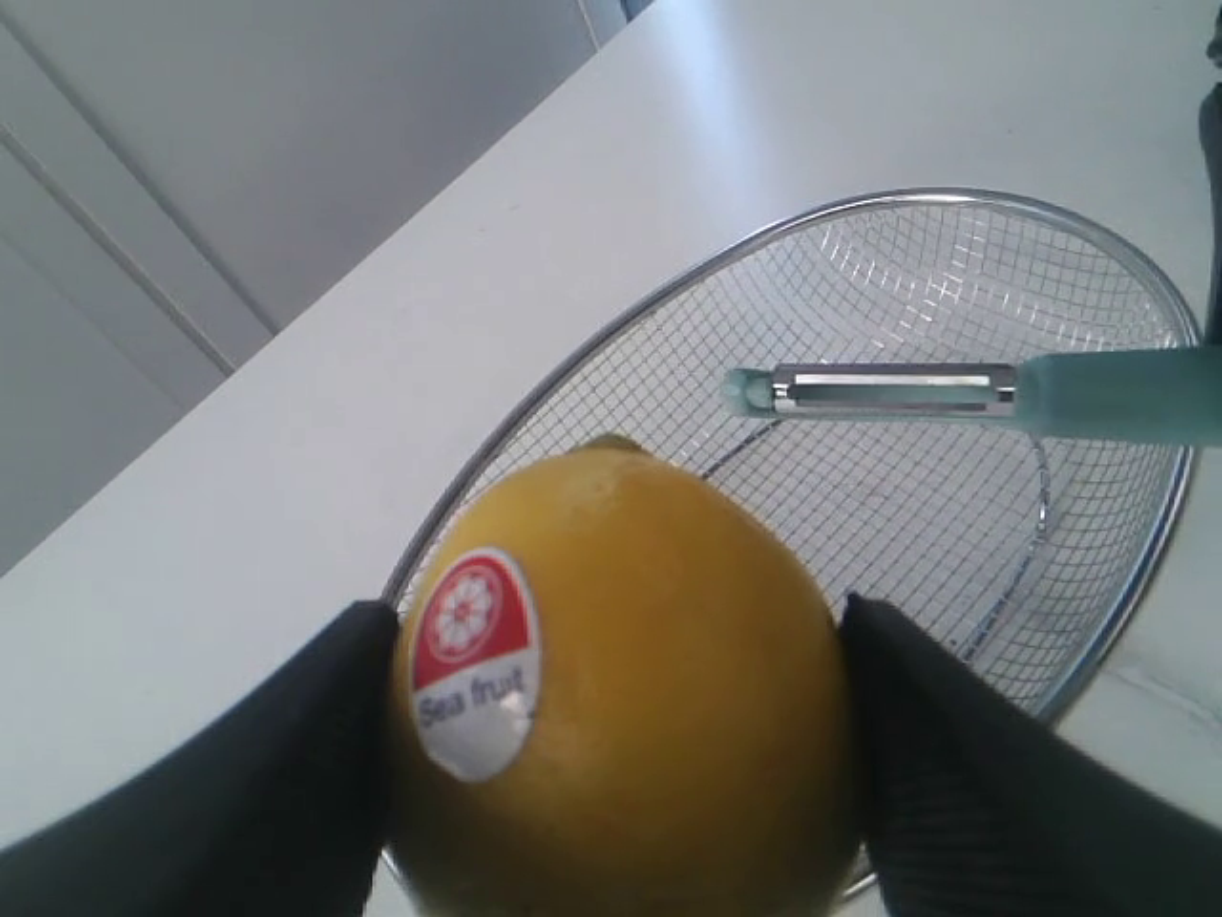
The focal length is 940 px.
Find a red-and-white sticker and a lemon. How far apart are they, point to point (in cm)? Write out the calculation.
Red-and-white sticker: at (472, 660), depth ≈ 9.4 cm
Lemon: at (655, 759), depth ≈ 8.8 cm
Offset across the image ≈ 2.0 cm
Depth offset = 9.4 - 8.8 = 0.6 cm
Straight-line distance = sqrt(offset across the image^2 + depth offset^2) = sqrt(2.0^2 + 0.6^2) = 2.1 cm
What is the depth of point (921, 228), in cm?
36.7
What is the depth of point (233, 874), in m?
0.070
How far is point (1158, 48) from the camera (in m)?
0.473
